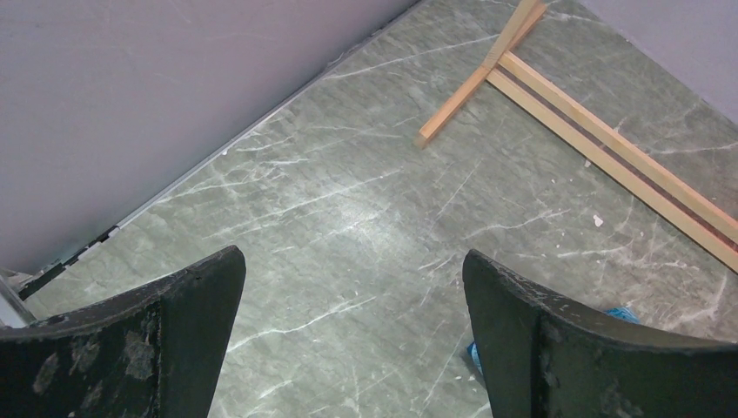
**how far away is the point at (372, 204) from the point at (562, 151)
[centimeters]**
I'd say 23.6 centimetres.

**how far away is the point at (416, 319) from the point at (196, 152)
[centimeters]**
I'd say 25.5 centimetres.

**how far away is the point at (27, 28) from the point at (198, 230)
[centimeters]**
I'd say 18.3 centimetres.

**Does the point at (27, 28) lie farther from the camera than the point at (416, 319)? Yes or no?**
no

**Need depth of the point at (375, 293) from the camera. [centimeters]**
Roughly 34.0 centimetres.

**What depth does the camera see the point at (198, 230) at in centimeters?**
The point at (198, 230) sits about 33.4 centimetres away.

